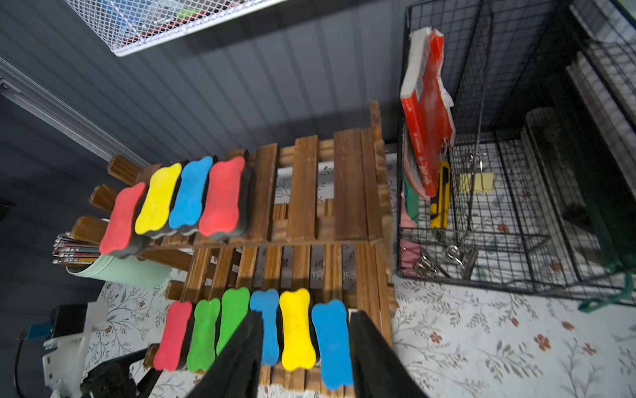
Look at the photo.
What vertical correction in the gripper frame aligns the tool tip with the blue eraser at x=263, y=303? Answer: down by 14 cm
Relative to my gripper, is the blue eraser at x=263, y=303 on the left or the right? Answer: left
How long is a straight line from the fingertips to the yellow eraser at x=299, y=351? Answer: ~17 cm
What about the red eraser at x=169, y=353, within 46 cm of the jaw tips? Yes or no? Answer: yes
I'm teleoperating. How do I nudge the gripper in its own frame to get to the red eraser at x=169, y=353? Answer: left by 17 cm, then down by 20 cm, then forward by 10 cm
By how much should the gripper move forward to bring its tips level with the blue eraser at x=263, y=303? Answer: ~12 cm
